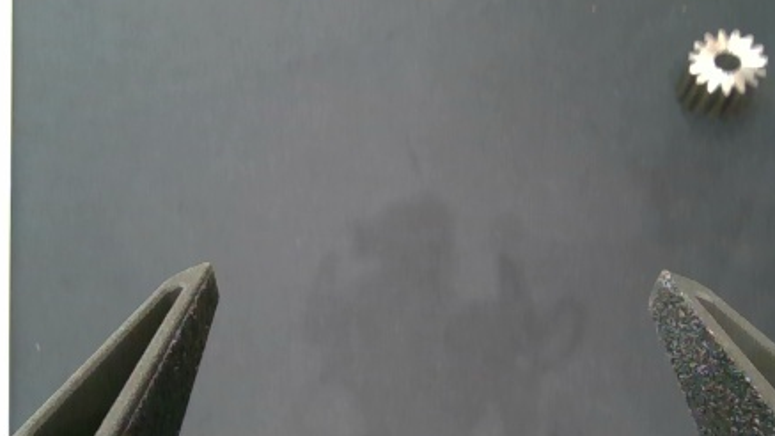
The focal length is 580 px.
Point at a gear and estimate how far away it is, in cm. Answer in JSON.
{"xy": [724, 75], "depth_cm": 32.4}
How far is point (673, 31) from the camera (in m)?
0.365
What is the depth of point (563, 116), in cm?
36.0
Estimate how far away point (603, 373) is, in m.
0.315
